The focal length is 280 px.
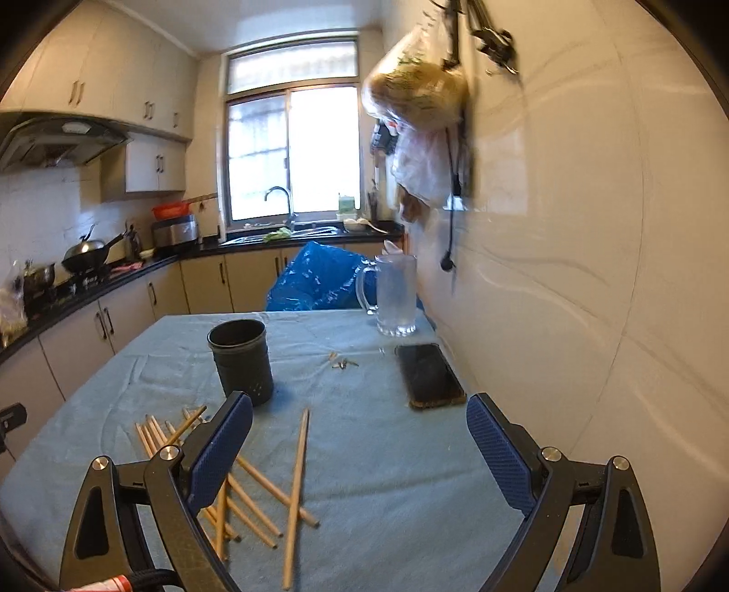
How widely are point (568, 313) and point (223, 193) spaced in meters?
2.374

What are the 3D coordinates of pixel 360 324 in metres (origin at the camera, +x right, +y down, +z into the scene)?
(-0.009, 0.061, 0.599)

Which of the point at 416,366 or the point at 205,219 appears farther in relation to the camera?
the point at 205,219

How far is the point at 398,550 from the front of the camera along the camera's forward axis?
0.508ft

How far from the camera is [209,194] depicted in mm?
1908

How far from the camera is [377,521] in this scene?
0.186 m

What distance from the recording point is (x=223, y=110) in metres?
1.750

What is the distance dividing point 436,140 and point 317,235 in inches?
40.31

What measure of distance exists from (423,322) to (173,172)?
2.196 meters

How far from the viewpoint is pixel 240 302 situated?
1.635 metres

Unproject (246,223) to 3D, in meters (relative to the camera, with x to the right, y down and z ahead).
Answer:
(-0.959, -0.607, 2.107)

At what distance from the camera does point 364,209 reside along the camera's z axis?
6.736ft

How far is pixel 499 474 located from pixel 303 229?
78.79 inches

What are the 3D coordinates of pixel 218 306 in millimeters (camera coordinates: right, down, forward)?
(-942, 59, 1638)

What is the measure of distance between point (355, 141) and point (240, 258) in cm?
126.4

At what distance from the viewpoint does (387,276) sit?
524mm

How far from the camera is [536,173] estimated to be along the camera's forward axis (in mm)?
336

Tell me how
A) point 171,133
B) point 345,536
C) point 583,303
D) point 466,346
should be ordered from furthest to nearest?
point 171,133 → point 466,346 → point 583,303 → point 345,536

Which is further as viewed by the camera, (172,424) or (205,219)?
(205,219)

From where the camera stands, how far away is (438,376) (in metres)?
0.390

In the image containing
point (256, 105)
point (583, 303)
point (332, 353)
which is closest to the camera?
point (583, 303)

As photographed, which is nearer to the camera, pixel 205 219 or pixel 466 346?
pixel 466 346

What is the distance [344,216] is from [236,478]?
2.001m
